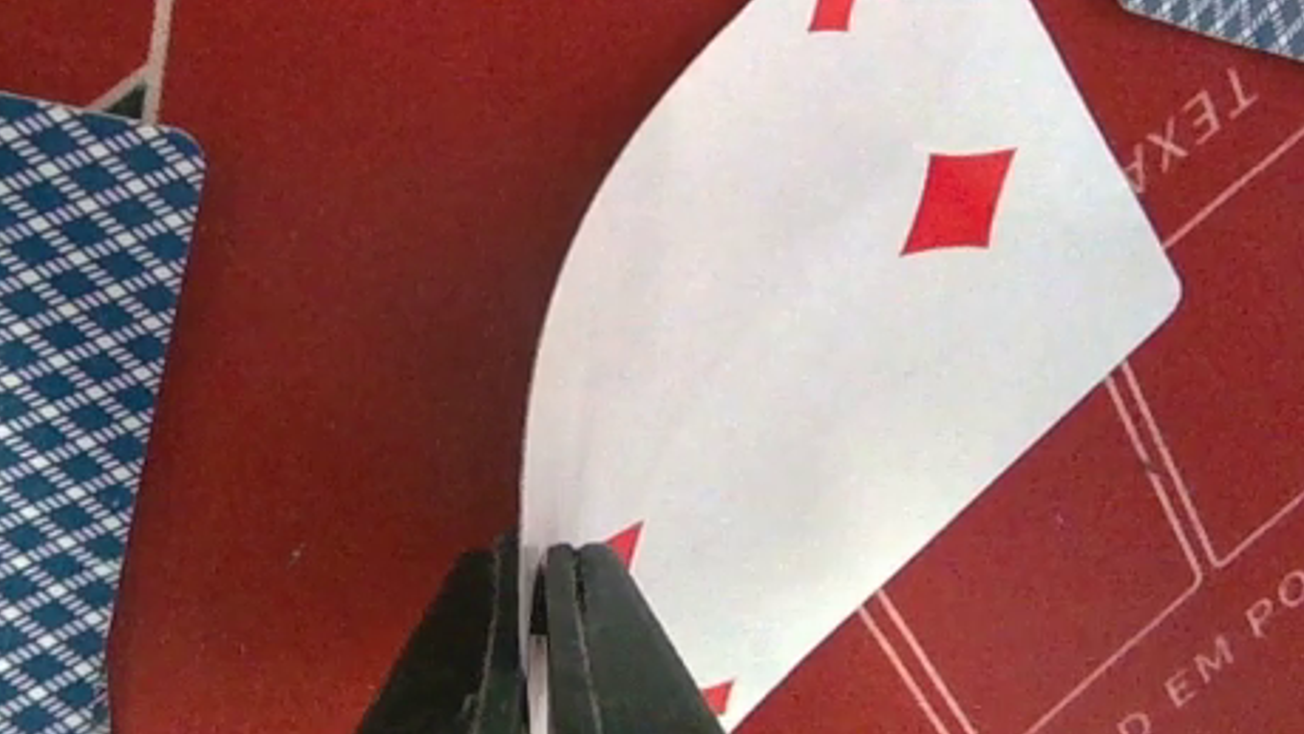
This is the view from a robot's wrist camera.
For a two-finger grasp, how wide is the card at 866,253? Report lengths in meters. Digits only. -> 0.068
